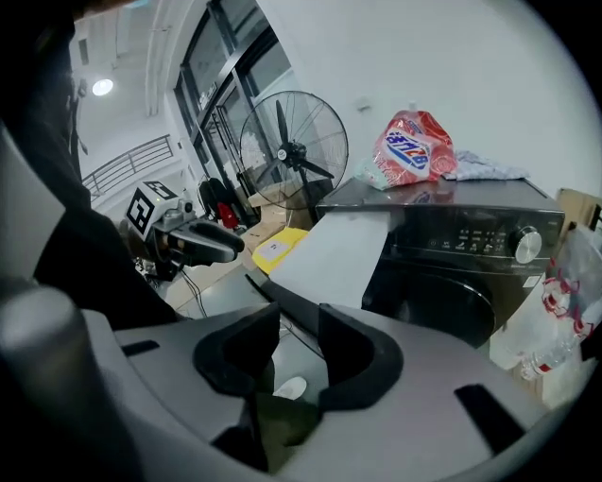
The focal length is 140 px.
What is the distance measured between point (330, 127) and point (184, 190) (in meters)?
4.53

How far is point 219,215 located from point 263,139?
6.485 feet

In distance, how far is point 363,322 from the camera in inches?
2.53

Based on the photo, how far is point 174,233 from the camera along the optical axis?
16.4 centimetres

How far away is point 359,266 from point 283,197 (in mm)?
1241

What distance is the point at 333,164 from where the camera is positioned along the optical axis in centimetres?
79.9

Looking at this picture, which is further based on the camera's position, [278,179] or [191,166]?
[191,166]

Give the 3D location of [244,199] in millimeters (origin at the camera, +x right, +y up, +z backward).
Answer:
(-1178, 851, -2765)

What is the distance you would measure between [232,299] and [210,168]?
3189 millimetres

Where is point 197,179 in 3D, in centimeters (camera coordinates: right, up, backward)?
(-274.9, 162.2, -307.1)

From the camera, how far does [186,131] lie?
255.3cm

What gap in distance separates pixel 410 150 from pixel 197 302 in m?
2.45

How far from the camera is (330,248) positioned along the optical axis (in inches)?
11.50

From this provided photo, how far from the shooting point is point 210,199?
105.75 inches

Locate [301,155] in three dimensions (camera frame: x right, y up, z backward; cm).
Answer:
(0.0, 56.0, -84.3)

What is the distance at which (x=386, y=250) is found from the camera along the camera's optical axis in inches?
12.18

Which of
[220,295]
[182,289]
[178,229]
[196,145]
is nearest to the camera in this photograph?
[178,229]

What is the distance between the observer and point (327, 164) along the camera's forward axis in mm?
822

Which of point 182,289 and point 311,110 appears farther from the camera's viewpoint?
point 182,289

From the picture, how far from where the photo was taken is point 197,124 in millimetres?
2124

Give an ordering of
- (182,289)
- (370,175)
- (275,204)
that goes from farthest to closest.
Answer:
1. (182,289)
2. (275,204)
3. (370,175)

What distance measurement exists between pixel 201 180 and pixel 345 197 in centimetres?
395.0

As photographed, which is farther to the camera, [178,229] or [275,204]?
[275,204]
